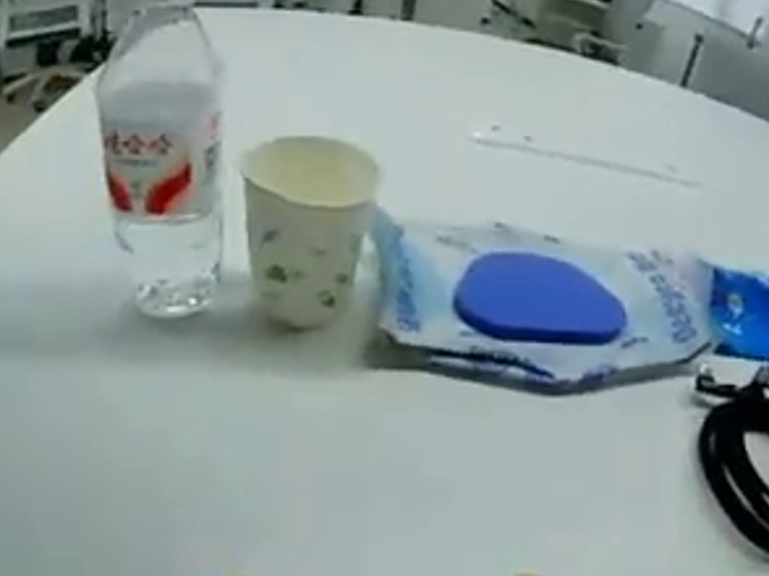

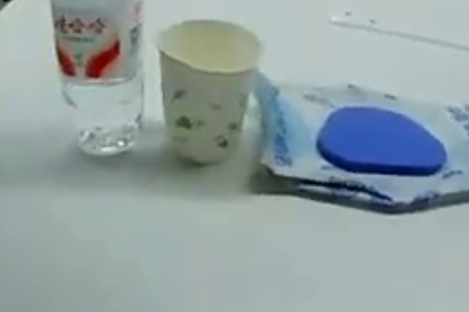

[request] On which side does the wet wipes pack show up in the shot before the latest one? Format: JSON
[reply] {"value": "right"}
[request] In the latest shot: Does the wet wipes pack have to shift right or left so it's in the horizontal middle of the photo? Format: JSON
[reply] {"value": "left"}
